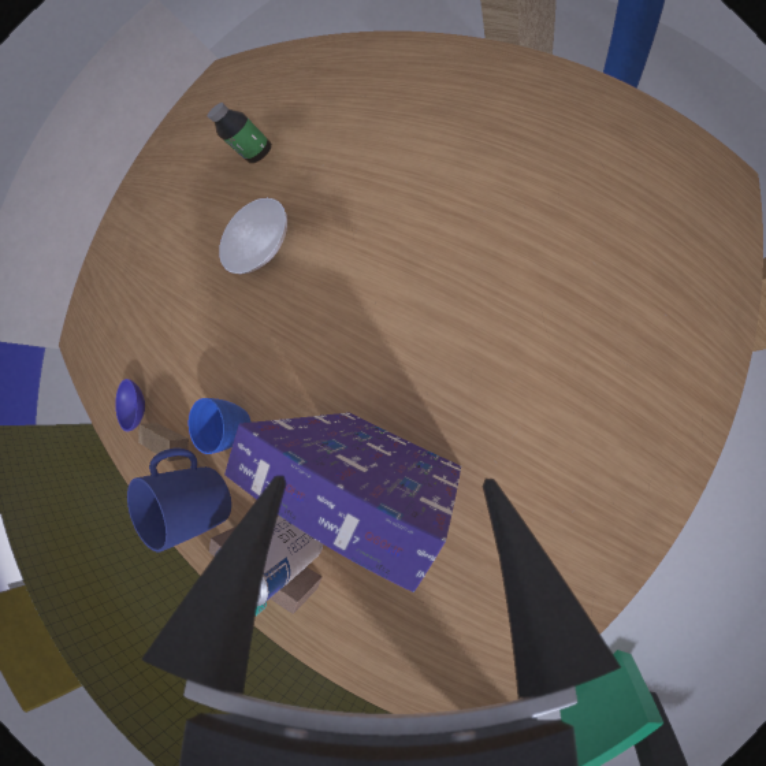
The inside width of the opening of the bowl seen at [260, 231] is 10.8 cm.
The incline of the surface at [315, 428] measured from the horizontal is 90 degrees.
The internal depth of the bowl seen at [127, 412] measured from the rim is 3.1 cm.
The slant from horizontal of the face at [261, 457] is 0 degrees.
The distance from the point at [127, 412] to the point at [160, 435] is 15.6 cm.
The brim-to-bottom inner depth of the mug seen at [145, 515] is 11.4 cm.
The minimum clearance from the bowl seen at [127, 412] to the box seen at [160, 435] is 2.0 cm.
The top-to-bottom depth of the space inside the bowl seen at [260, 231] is 2.6 cm.
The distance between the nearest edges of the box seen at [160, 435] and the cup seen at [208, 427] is 8.1 cm.
